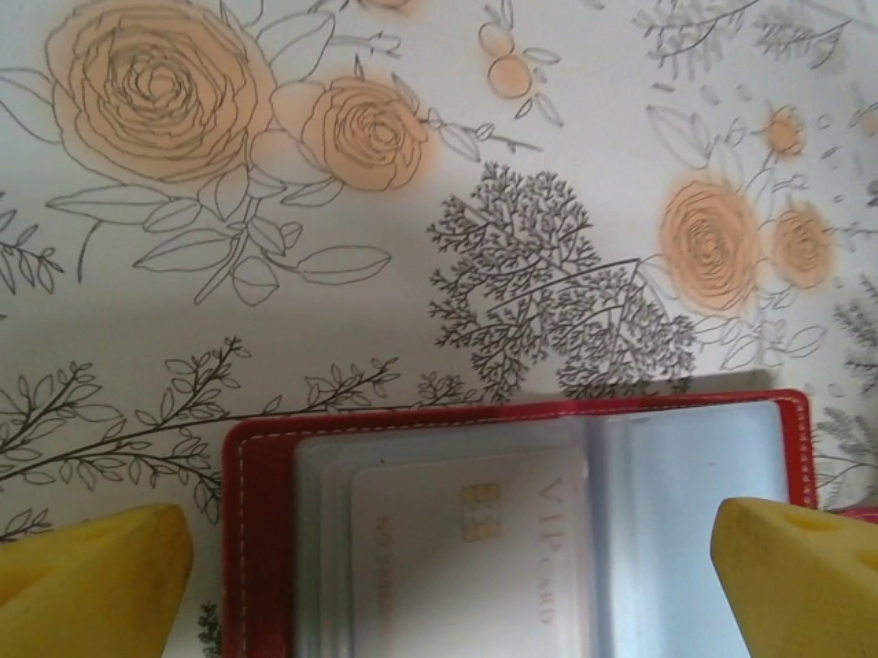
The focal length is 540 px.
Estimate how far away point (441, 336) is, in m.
0.123
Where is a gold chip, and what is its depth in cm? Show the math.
Position in the image: (467, 535)
Edges: (480, 484), (482, 539)
Apparent size = √((482 - 480)² + (539 - 484)²) = 55 px
True size ≈ 1.1 cm
Distance from the camera = focal length × true size / apparent size = 540 × 1.1 / 55 = 10.8 cm
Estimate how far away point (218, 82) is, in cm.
10.9
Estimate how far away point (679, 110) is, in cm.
15.8
